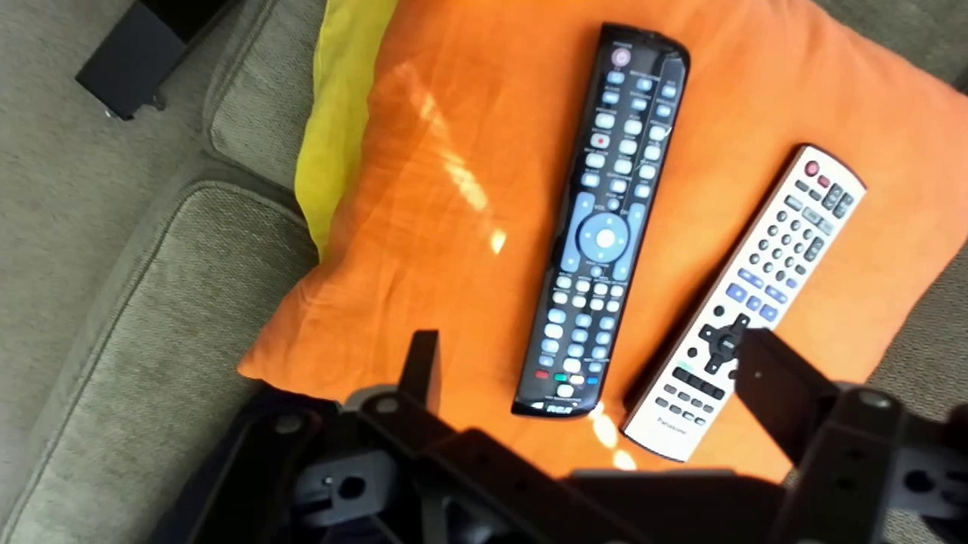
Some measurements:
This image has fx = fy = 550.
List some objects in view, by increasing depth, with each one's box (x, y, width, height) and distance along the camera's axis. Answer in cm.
black remote control: [511, 23, 178, 394]; 26.2 cm
white remote control: [622, 145, 245, 317]; 30.3 cm
orange pillow: [240, 0, 728, 475]; 30.7 cm
yellow pillow: [295, 0, 102, 257]; 36.8 cm
gray couch: [0, 0, 968, 544]; 49.4 cm
black plastic part: [76, 0, 159, 120]; 74.0 cm

